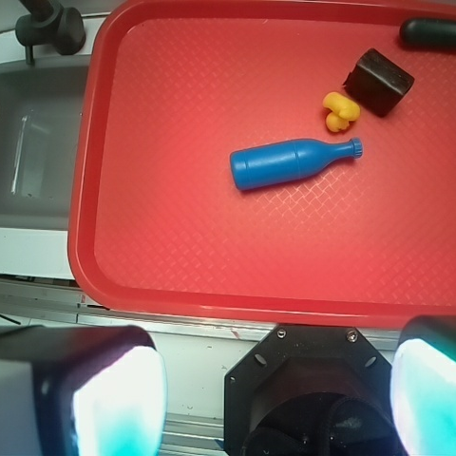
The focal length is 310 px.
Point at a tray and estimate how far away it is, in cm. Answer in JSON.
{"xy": [294, 256], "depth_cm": 30.6}
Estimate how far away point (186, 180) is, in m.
0.317
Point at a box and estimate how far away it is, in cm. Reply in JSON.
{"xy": [381, 82], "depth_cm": 28.3}
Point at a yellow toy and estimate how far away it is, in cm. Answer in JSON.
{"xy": [340, 111], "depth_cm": 30.0}
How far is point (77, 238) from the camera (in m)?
0.303
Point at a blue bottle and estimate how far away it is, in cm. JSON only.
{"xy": [292, 161], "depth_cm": 28.7}
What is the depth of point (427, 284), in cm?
30.0
